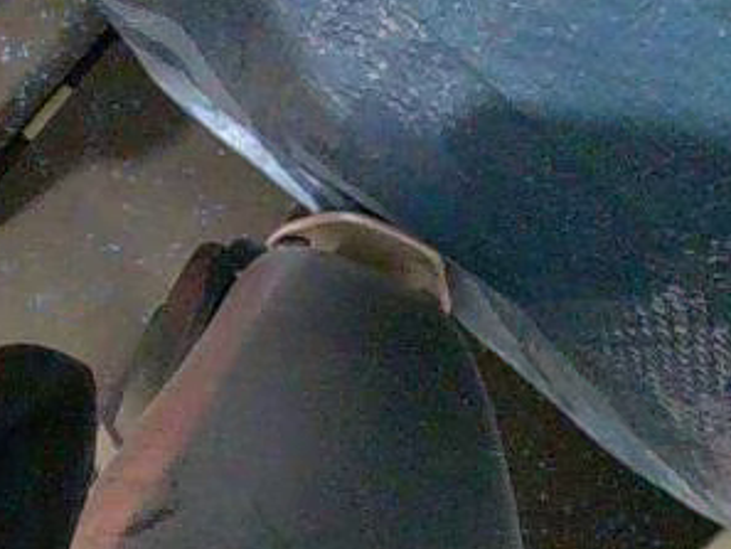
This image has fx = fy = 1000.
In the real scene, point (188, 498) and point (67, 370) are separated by 4.4 cm, point to point.
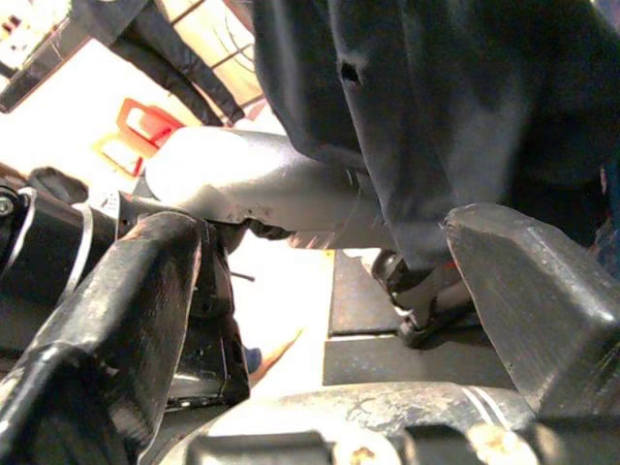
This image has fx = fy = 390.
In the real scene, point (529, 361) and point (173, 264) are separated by 6.9 cm, point to point.
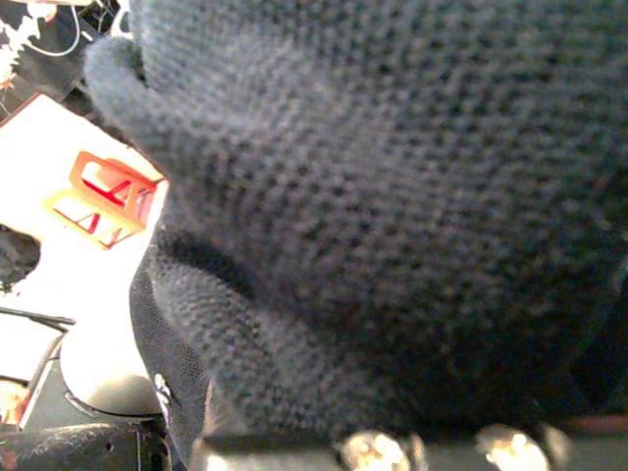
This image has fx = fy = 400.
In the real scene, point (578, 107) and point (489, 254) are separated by 2.5 cm, point to point.
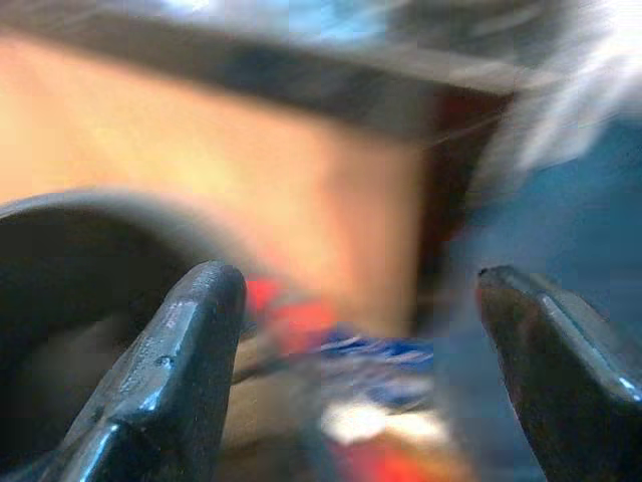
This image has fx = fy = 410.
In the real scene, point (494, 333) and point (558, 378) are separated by 2.5 cm, point to point.
